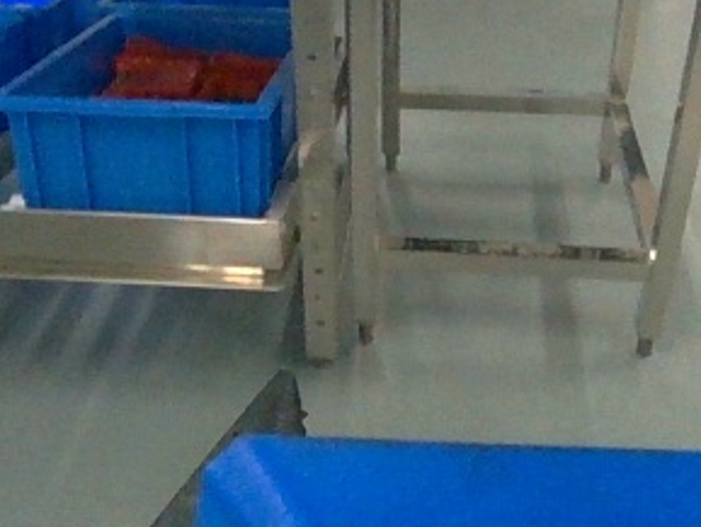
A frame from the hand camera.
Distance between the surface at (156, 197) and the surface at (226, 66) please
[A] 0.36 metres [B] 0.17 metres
A

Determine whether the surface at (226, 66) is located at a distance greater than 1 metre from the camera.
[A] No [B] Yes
B

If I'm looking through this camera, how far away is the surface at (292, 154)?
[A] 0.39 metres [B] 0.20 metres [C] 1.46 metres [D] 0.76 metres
C

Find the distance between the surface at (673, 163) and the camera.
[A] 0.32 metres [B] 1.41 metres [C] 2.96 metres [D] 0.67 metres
B

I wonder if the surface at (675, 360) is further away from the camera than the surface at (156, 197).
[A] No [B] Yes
B

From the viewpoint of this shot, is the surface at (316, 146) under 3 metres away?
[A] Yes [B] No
A

